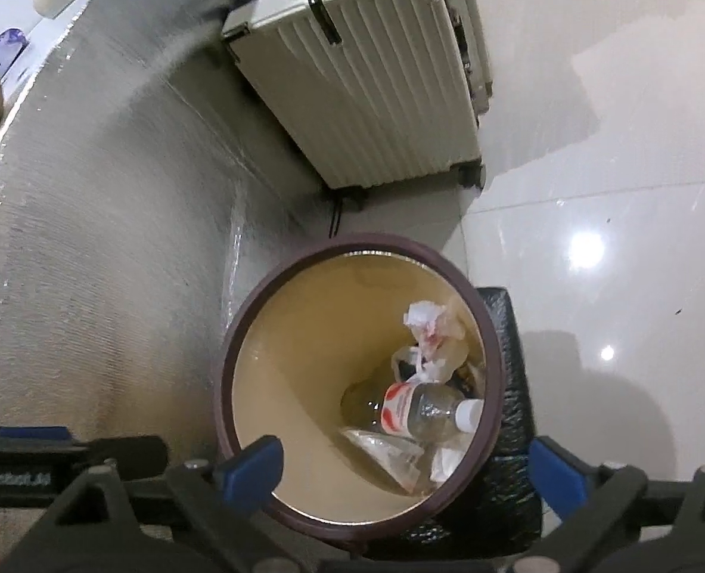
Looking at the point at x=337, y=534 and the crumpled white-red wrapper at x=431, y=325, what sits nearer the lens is the point at x=337, y=534.
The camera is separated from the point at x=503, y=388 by 29 centimetres.
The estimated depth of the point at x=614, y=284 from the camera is 74 centimetres.
